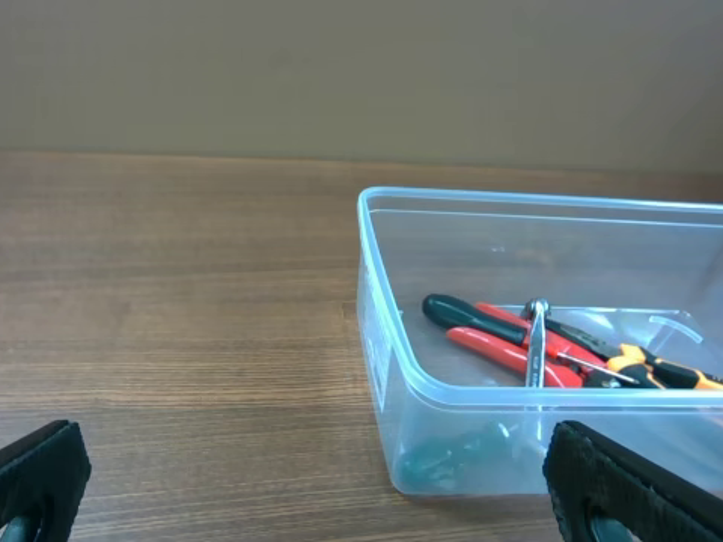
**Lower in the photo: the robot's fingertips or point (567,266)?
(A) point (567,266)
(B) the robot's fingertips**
(B) the robot's fingertips

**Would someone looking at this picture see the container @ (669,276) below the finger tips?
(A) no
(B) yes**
(A) no

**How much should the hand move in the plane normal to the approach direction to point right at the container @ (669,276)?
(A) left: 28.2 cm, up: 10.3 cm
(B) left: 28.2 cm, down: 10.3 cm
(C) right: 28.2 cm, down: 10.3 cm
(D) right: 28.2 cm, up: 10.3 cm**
(C) right: 28.2 cm, down: 10.3 cm

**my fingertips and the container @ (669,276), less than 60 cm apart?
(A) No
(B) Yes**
(B) Yes

